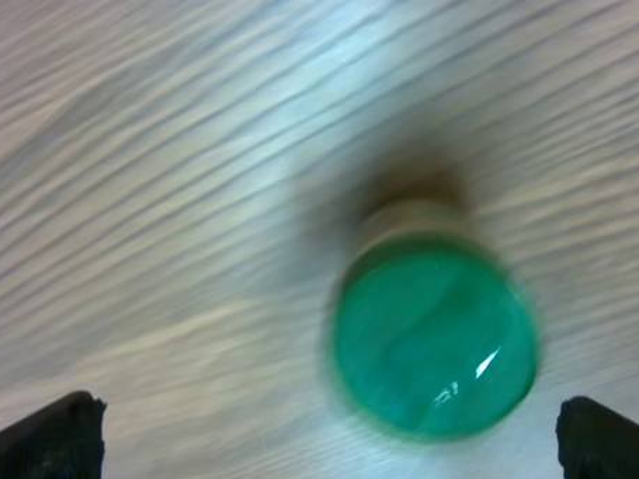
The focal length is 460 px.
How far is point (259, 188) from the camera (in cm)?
21.9
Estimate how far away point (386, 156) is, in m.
0.208
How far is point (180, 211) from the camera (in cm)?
22.5
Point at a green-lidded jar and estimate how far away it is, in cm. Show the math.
Position in the image: (434, 329)
Edges: (362, 245), (491, 424)
Size in the image = sqrt((491 - 362)^2 + (424 - 245)^2) = 221 px
True size ≈ 7.3 cm
Distance from the camera = focal length * true size / size in the image = 460 * 7.3 / 221 = 15.2 cm
